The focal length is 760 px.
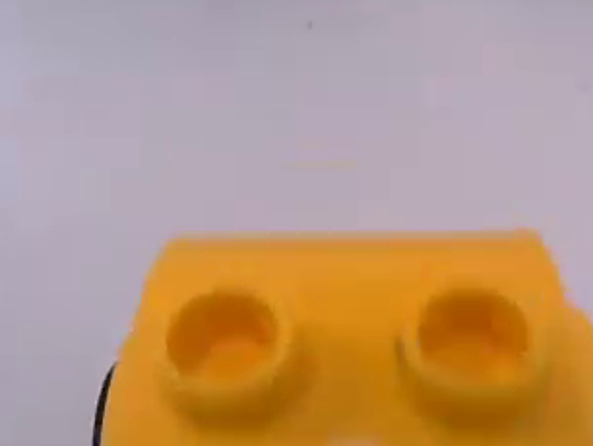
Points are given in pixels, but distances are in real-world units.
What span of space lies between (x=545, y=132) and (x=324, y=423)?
0.331 ft

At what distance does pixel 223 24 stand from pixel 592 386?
13.7 cm

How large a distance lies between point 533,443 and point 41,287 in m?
0.10

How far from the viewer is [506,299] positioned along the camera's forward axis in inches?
2.87

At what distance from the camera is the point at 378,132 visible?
6.09 inches

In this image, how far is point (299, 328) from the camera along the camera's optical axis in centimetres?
7.5

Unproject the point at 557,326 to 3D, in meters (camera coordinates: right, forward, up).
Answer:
(0.026, 0.074, -0.010)

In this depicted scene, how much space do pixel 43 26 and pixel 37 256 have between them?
75 mm

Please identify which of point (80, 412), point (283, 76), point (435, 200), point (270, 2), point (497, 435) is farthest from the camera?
point (270, 2)

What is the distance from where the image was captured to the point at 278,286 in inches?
3.11

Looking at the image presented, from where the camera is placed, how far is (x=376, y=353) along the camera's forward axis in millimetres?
73

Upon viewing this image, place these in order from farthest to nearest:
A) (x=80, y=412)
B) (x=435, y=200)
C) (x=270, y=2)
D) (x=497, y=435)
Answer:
1. (x=270, y=2)
2. (x=435, y=200)
3. (x=80, y=412)
4. (x=497, y=435)

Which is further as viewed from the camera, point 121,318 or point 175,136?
point 175,136

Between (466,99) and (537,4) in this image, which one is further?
(537,4)

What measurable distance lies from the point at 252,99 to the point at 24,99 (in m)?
0.05

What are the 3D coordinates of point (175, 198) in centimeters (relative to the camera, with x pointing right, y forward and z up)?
(-2.3, 14.7, 0.4)

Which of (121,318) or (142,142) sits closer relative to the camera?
(121,318)

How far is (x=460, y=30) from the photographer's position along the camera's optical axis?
17.6 centimetres

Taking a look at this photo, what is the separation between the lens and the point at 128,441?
0.234 feet

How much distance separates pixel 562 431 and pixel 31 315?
0.309ft

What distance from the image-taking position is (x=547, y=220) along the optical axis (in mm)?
135

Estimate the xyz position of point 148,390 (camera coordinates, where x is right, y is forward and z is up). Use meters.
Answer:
(-0.014, 0.074, -0.016)

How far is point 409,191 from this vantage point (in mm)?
143
